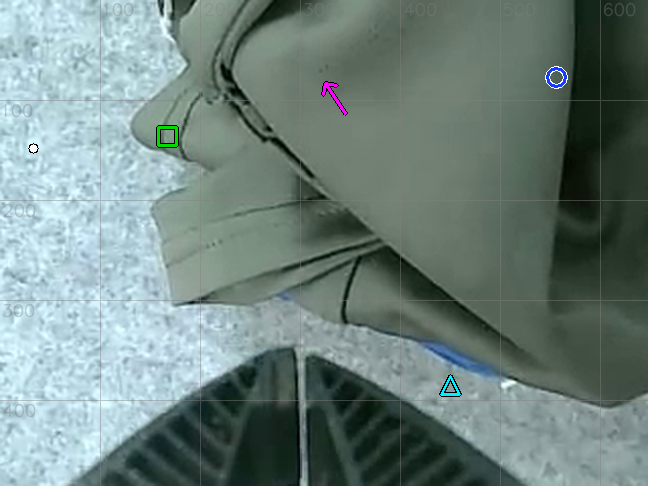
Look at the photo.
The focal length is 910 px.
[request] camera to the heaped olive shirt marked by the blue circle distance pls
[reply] approximately 17.3 centimeters
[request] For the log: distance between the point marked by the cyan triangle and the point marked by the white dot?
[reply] approximately 15.8 centimeters
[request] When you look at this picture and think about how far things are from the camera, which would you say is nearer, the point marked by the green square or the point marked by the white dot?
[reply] the point marked by the green square
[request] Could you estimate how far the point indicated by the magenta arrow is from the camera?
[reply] approximately 18.3 centimeters
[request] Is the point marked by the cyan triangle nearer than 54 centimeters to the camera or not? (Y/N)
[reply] Y
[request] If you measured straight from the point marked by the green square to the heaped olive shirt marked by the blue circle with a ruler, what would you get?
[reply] approximately 12.9 centimeters
